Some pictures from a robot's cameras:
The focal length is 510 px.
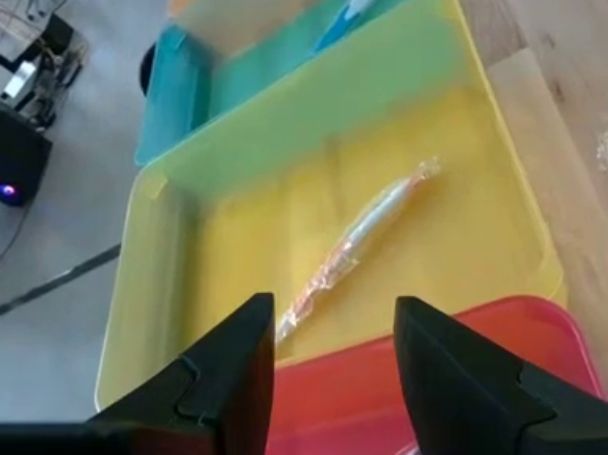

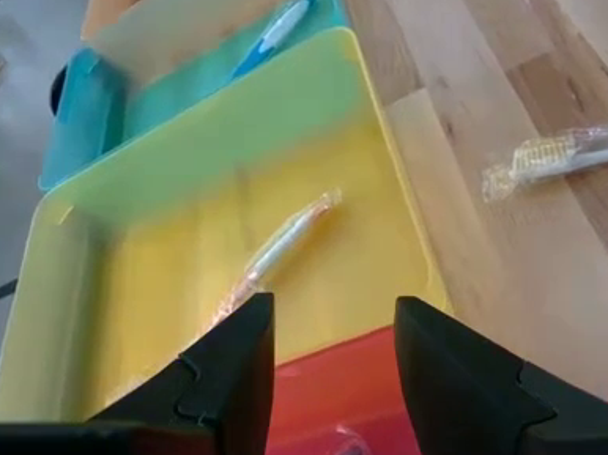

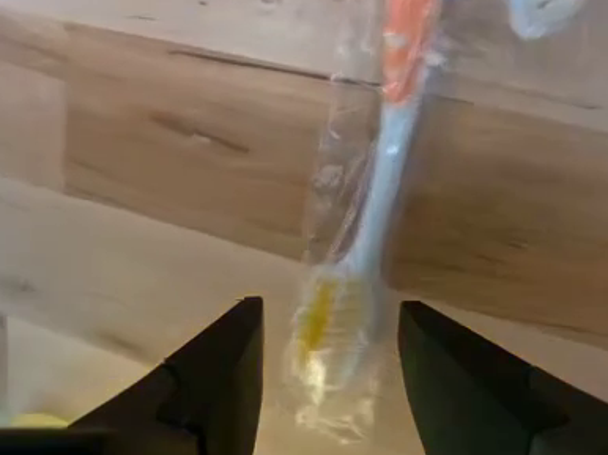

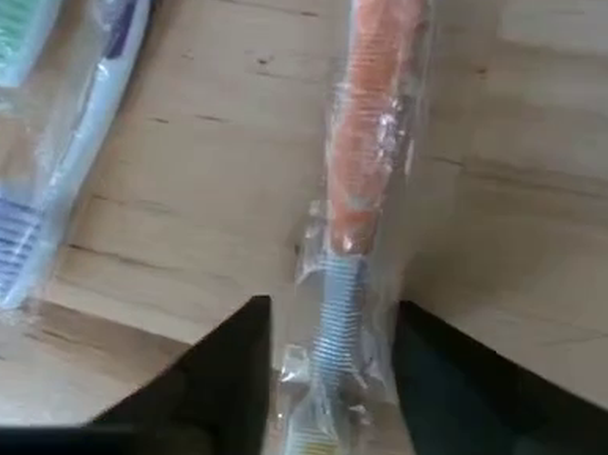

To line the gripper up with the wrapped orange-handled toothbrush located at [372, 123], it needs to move 0.3cm to the right.
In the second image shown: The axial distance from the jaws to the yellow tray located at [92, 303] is 23.7cm.
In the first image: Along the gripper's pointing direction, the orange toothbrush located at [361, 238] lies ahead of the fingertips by 18.4cm.
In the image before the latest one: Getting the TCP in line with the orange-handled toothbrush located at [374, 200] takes 0.6cm to the right and 2.4cm up.
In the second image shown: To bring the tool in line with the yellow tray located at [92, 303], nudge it left.
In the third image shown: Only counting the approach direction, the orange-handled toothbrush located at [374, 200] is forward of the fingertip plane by 1.2cm.
